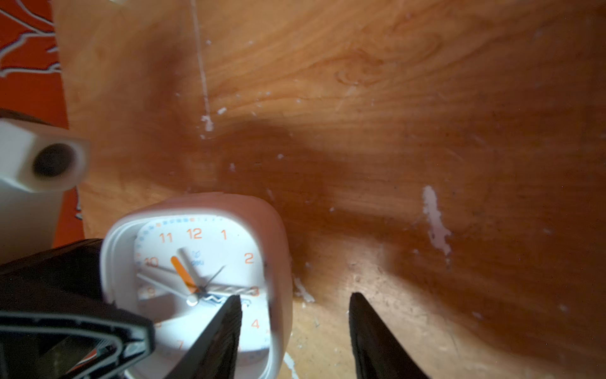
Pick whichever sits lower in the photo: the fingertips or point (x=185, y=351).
Point (x=185, y=351) is lower in the photo.
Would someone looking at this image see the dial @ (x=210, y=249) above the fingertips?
Yes.
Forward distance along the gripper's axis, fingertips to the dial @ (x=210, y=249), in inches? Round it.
Something like 1 in.
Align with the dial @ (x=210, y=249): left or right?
The answer is left.
